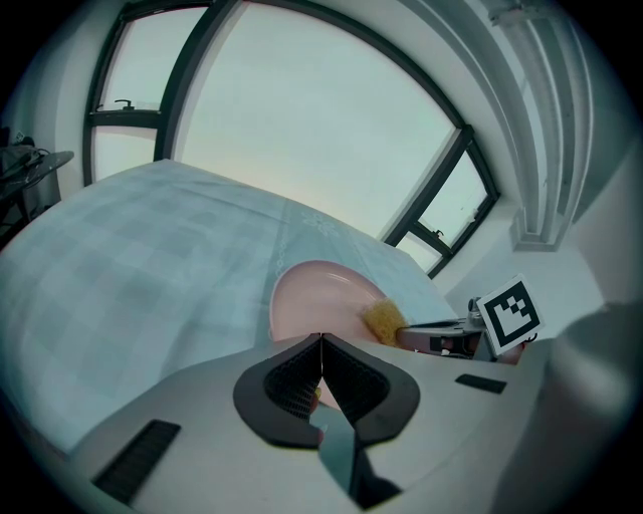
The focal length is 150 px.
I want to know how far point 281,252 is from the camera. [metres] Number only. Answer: 0.309
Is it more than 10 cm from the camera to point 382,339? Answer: yes
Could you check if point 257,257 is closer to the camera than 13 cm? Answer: no
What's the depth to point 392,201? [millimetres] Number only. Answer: 982
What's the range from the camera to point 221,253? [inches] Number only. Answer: 9.0
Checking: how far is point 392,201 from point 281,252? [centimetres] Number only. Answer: 96.9
